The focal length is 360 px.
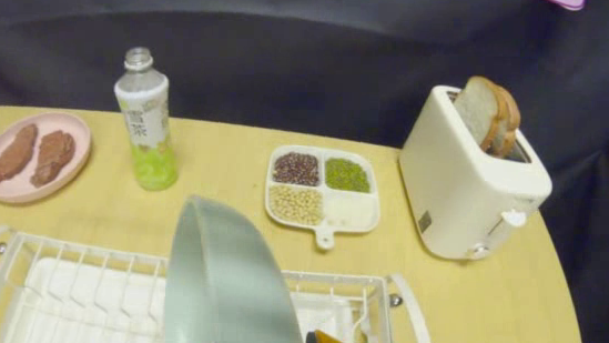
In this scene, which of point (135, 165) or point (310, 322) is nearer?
point (310, 322)

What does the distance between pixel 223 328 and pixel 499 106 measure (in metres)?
0.429

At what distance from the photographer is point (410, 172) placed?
51.6cm

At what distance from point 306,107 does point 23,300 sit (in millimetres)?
594

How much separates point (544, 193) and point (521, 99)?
0.414 m

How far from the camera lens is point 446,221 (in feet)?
1.368

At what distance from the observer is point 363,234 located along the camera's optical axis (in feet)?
1.504

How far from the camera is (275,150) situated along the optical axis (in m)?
0.527

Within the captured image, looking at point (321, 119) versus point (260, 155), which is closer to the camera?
point (260, 155)

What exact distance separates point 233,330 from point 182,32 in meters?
0.599

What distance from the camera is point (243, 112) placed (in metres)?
0.685

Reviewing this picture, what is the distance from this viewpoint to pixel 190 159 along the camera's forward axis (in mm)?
503

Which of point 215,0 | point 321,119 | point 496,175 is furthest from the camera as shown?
point 321,119

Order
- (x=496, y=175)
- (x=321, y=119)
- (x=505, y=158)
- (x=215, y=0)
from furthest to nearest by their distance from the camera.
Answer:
(x=321, y=119) > (x=215, y=0) > (x=505, y=158) > (x=496, y=175)

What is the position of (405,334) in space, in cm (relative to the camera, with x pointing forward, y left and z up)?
(35.3, -11.8, -20.8)

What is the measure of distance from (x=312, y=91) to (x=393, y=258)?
0.381 metres

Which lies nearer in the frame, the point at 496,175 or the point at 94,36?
the point at 496,175

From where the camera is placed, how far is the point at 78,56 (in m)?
0.548

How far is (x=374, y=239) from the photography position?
45.8 cm

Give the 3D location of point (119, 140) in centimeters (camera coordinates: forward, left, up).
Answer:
(51.4, 29.3, 6.2)

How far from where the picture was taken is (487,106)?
410 mm

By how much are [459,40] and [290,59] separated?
12.56 inches

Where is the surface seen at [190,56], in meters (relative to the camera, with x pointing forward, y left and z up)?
(0.588, 0.200, 0.241)
